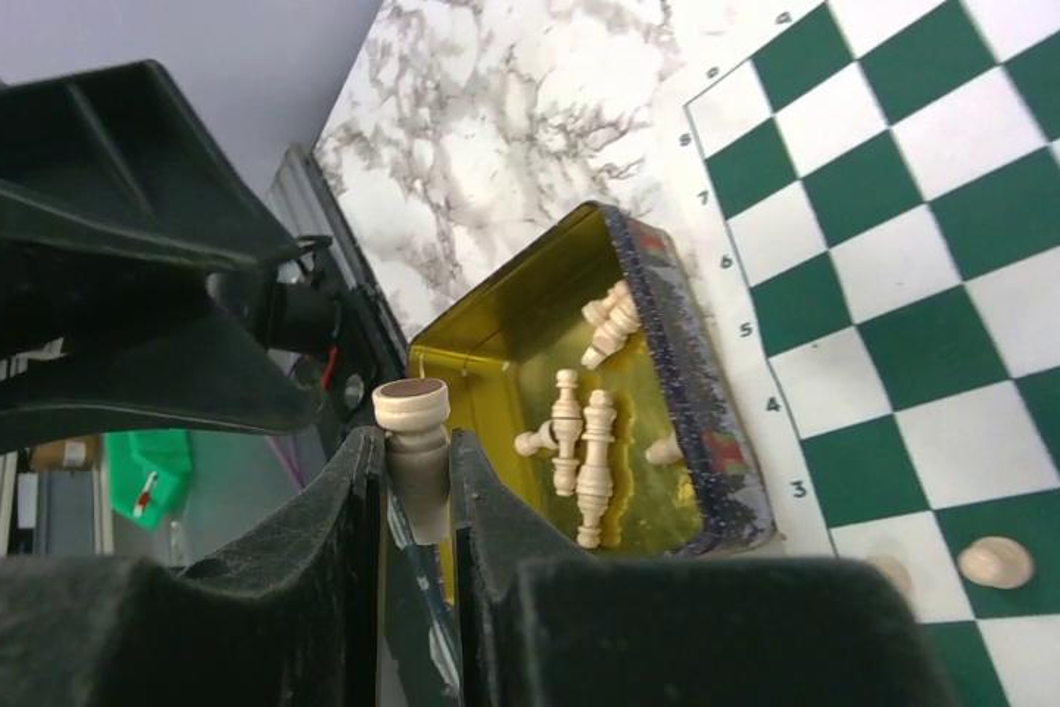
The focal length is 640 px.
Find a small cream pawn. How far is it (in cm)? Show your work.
Pixel: (997, 563)
Edge pixels: (995, 536), (995, 586)
Span in the image = 586 - 536 = 50 px
Real span ≈ 1.6 cm
Depth = focal length * real span / span in the image = 640 * 1.6 / 50 = 20.5 cm
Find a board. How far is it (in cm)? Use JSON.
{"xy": [863, 139], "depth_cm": 26.5}
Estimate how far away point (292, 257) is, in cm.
15.3
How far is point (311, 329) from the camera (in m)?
0.577
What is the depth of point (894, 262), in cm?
24.9
